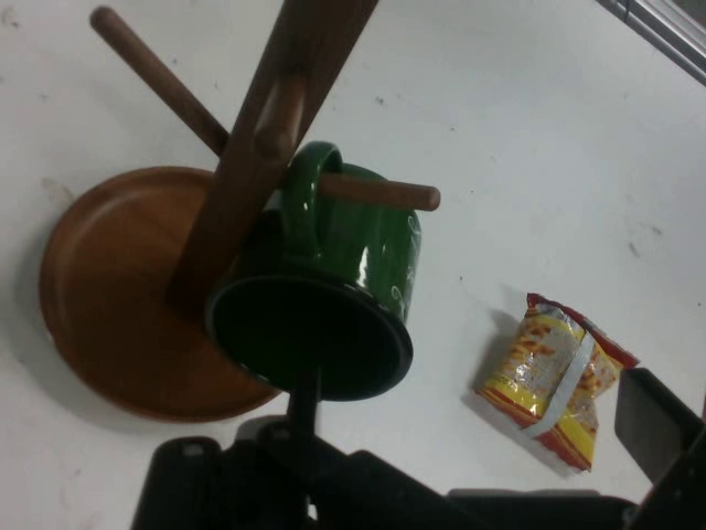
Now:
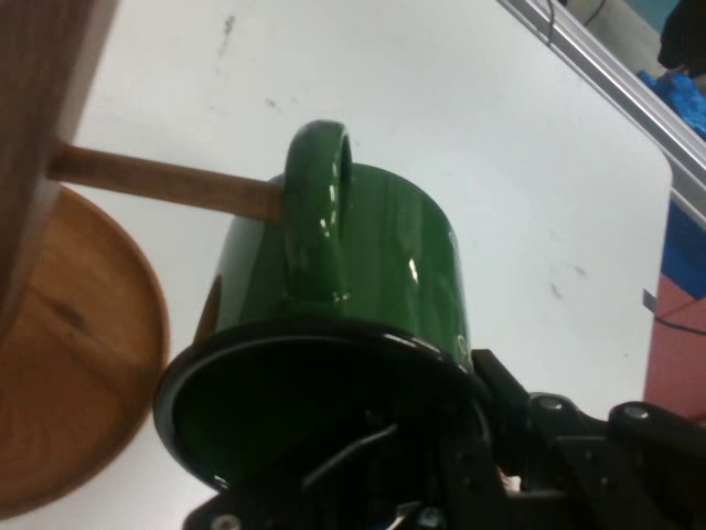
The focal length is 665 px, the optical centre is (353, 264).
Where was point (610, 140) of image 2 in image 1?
[687, 107]
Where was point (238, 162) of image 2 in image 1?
[357, 153]
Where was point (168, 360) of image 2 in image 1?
hidden
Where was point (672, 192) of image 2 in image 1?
out of view
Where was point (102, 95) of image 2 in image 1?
hidden
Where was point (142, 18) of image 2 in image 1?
hidden
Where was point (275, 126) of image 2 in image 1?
[384, 120]
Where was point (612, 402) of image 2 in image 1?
[685, 344]
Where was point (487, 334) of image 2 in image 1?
[569, 287]
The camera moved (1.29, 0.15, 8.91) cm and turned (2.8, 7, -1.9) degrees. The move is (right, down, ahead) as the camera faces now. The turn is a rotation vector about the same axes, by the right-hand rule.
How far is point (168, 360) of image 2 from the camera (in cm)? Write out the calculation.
Same point in image 1: hidden, so can't triangulate
Depth ≈ 30.5 cm
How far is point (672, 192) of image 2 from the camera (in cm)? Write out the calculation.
Same point in image 1: out of view, so can't triangulate
Depth ≈ 84.7 cm
